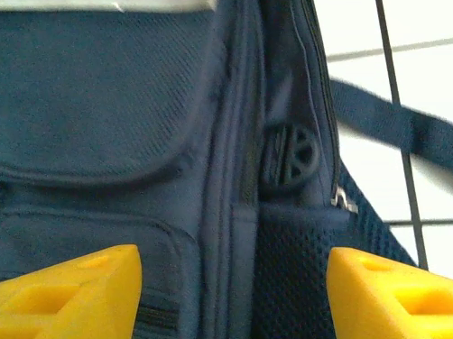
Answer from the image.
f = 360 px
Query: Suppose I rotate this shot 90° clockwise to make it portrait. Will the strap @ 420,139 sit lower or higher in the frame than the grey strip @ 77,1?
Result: lower
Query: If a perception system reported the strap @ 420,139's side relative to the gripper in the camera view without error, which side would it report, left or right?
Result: right
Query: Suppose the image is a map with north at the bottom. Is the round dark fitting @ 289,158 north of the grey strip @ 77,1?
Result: yes
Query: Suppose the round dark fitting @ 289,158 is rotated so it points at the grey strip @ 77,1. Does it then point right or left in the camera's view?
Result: left
